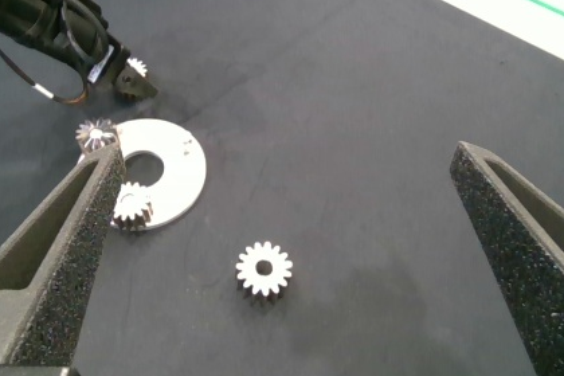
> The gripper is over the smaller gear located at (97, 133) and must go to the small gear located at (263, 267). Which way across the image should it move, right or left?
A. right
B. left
A.
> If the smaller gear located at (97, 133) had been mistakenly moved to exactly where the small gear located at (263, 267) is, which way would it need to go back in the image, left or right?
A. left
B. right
A.
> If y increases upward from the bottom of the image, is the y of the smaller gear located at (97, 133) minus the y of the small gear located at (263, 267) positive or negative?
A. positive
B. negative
A.
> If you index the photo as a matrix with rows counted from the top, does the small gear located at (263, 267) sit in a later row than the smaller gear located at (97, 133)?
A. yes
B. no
A.
